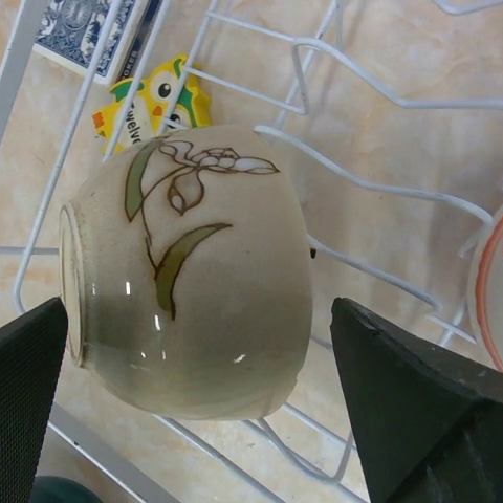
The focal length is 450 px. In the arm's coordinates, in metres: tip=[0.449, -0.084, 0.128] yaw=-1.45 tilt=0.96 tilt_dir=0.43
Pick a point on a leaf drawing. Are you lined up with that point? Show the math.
Leaf drawing: pixel (167, 277)
Where the gripper would land if lowered straight down: (199, 310)
Offset right in the image ≈ 0.001 m
Offset up in the image ≈ 0.011 m
Image right, in the arm's axes = (cos(yaw), sin(yaw)) = (cos(-1.45), sin(-1.45)) = (0.121, -0.993)
Image up, in the arm's axes = (-sin(yaw), cos(yaw)) = (0.993, 0.121)
Move = offset right · image right + offset up · image up = 0.001 · (0.121, -0.993) + 0.011 · (0.993, 0.121) = (0.011, 0.000) m
Goal = tip + move = (0.449, -0.084) + (0.011, 0.000) = (0.460, -0.084) m
Length of the move = √(0.011² + 0.000²) = 0.011 m
Lined up (within 0.02 m)? 0.011 < 0.02, so yes
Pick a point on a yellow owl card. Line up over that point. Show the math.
Yellow owl card: pixel (157, 100)
Where the gripper would land if lowered straight down: (199, 310)
Offset right in the image ≈ -0.064 m
Offset up in the image ≈ 0.107 m
Image right, in the arm's axes = (cos(yaw), sin(yaw)) = (cos(-1.45), sin(-1.45)) = (0.121, -0.993)
Image up, in the arm's axes = (-sin(yaw), cos(yaw)) = (0.993, 0.121)
Move = offset right · image right + offset up · image up = -0.064 · (0.121, -0.993) + 0.107 · (0.993, 0.121) = (0.099, 0.076) m
Goal = tip + move = (0.449, -0.084) + (0.099, 0.076) = (0.548, -0.008) m
Length of the move = √(0.099² + 0.076²) = 0.125 m
Lined up before moving (within 0.02 m)? 0.125 ≥ 0.02, so no
